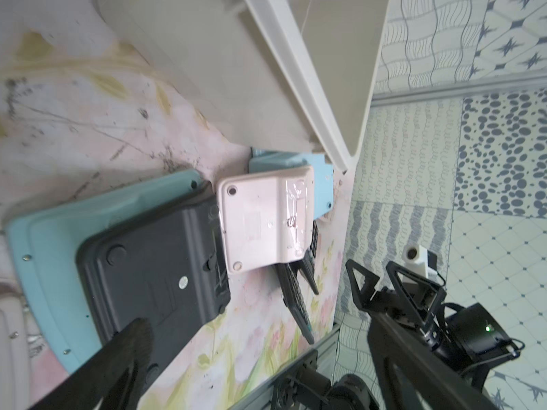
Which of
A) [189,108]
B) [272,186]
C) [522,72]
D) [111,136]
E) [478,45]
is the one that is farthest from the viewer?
[522,72]

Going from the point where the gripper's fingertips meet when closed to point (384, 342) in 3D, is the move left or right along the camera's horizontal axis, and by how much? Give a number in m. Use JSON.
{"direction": "right", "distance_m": 0.048}

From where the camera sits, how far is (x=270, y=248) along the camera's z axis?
0.996 ft

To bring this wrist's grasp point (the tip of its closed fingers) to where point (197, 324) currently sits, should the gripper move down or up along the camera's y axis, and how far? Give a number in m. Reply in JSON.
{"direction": "down", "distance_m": 0.051}

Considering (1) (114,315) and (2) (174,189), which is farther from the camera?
(2) (174,189)

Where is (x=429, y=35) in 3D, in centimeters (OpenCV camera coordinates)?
(37.2, -38.3, 56.6)

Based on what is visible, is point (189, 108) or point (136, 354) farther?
point (189, 108)

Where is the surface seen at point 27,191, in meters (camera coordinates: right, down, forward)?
(-0.157, -0.008, 0.137)

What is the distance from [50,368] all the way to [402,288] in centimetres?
39.3

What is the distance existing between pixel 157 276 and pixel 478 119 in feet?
2.93

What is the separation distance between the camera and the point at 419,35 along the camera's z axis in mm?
570

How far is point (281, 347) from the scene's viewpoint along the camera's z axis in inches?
17.80

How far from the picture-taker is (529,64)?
0.61m

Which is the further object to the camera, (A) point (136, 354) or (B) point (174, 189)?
(B) point (174, 189)

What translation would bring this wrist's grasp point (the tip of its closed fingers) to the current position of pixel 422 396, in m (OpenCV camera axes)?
(0.050, 0.005, -0.024)

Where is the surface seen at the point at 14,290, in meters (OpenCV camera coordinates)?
(-0.165, 0.051, 0.138)

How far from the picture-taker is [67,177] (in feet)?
0.50

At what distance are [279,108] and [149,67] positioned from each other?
0.12m

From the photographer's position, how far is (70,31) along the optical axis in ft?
0.48

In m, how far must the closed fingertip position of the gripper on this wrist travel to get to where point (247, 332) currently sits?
0.29

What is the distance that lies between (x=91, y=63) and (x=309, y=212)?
0.27m

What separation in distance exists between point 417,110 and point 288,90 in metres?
0.81

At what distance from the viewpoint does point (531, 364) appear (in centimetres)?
56.2

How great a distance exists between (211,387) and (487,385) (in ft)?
2.25

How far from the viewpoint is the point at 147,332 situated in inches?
3.65

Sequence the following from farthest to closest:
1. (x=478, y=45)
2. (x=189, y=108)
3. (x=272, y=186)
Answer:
1. (x=478, y=45)
2. (x=272, y=186)
3. (x=189, y=108)

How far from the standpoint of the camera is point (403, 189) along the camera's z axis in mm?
757
